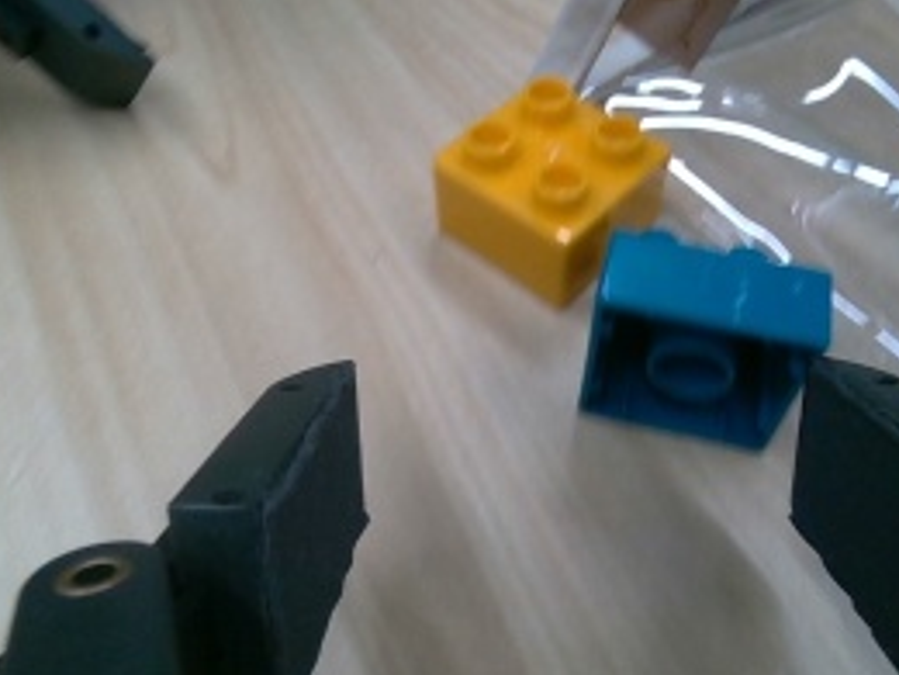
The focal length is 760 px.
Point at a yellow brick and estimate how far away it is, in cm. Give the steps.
Position in the image: (551, 174)
Edge pixels: (494, 265), (596, 112)
Size in pixels = √((596 − 494)² + (265 − 112)²) = 184 px
Physical size ≈ 3.4 cm
Distance from the camera = focal length × physical size ÷ size in pixels = 760 × 3.4 ÷ 184 = 14.0 cm
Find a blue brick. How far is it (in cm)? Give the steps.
Position in the image: (710, 327)
Edge pixels: (595, 315), (811, 363)
Size in pixels = √((811 − 595)² + (363 − 315)²) = 221 px
Physical size ≈ 3.0 cm
Distance from the camera = focal length × physical size ÷ size in pixels = 760 × 3.0 ÷ 221 = 10.3 cm
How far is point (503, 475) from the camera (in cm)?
12.1
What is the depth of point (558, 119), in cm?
13.7
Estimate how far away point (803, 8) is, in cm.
18.9
